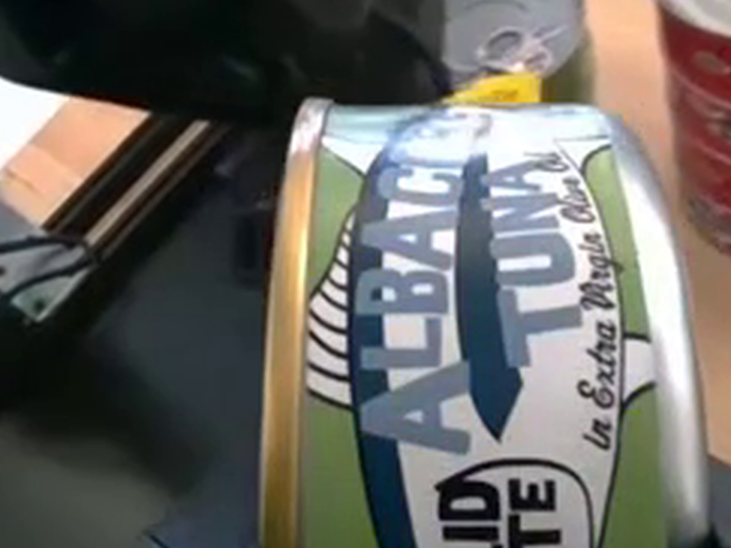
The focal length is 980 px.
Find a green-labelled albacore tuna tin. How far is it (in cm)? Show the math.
Position in the image: (482, 377)
Endpoints: (266, 463), (705, 463)
Size in pixels = 705 − 266 = 439 px
Physical size ≈ 3.6 cm
Depth = focal length × physical size ÷ size in pixels = 980 × 3.6 ÷ 439 = 8.0 cm
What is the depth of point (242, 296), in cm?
64.5
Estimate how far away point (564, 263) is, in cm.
8.5
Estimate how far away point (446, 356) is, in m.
0.08
